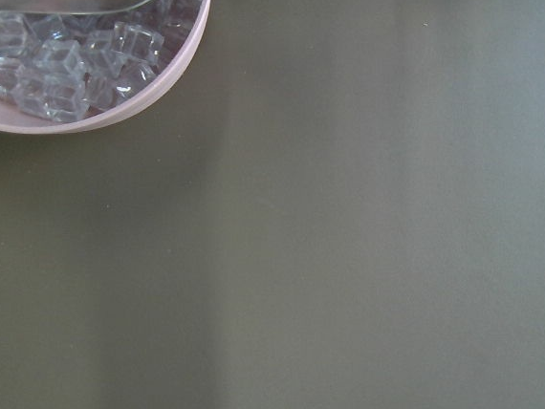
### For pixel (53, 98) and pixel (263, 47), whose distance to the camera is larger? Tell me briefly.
Pixel (263, 47) is further.

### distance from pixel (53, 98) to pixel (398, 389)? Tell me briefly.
roughly 32.4 centimetres

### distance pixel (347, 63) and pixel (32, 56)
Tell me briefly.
Estimated: 22.3 centimetres.

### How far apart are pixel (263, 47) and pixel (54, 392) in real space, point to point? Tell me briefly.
About 30.8 centimetres.

